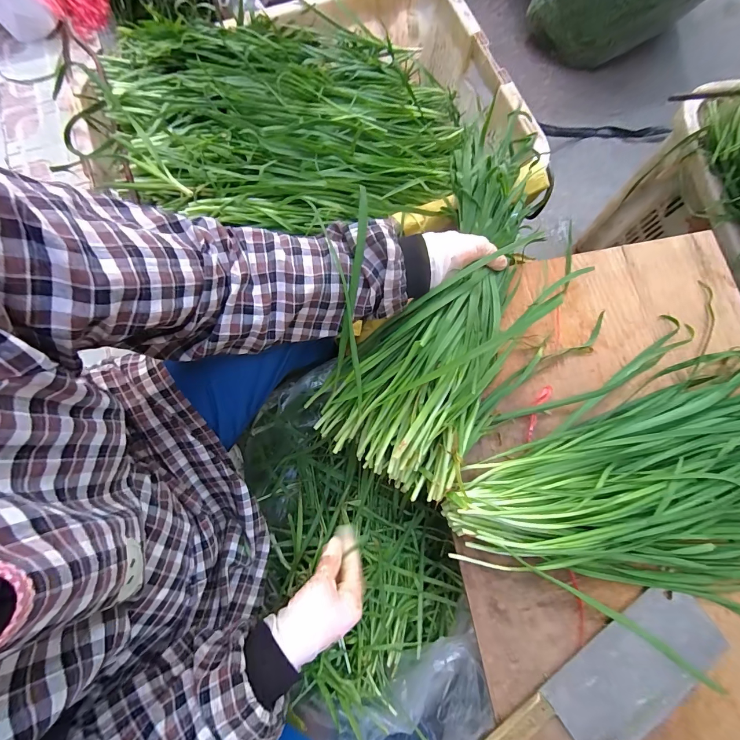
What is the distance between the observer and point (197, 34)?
514mm

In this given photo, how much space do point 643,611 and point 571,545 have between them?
0.431 feet

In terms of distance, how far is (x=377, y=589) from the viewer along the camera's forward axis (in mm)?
465

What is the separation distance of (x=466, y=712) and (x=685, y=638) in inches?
10.04

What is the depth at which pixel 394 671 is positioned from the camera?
451 millimetres

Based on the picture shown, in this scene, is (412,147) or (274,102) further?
(412,147)

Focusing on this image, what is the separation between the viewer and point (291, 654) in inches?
12.07

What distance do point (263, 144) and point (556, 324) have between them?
1.478ft

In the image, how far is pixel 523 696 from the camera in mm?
350

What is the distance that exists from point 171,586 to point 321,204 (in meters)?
0.476

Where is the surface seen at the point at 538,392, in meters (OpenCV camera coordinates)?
(0.208, 0.028, 0.416)

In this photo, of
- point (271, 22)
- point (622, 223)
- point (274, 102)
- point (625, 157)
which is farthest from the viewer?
point (625, 157)

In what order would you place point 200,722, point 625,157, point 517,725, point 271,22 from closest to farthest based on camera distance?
1. point 200,722
2. point 517,725
3. point 271,22
4. point 625,157

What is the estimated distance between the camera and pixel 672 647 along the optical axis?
0.362 meters

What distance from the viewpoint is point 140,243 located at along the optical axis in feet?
0.765

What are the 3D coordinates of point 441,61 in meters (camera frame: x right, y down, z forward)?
(0.137, -0.589, 0.643)

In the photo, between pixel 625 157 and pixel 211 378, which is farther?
pixel 625 157

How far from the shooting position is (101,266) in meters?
0.205

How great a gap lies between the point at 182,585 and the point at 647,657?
497 millimetres

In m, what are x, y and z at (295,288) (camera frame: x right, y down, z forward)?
(-0.070, -0.077, 0.315)

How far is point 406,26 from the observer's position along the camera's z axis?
2.066ft

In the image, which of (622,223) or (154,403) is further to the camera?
(622,223)

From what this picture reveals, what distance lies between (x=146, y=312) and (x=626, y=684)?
578 mm
